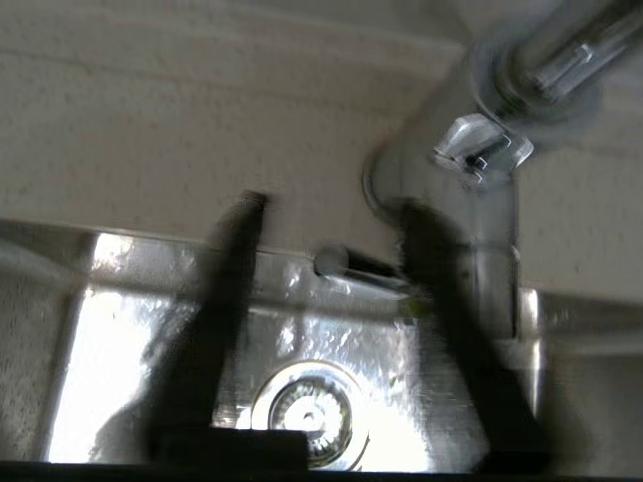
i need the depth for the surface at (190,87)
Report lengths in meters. approx. 0.230 meters
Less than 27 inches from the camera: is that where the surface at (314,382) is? yep
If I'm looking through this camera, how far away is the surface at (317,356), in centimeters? approx. 42.5 centimeters
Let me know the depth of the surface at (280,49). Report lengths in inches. approx. 9.6 inches
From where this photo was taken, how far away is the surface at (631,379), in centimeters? approx. 36.1 centimeters
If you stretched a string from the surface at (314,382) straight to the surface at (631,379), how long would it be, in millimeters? approx. 259 millimeters
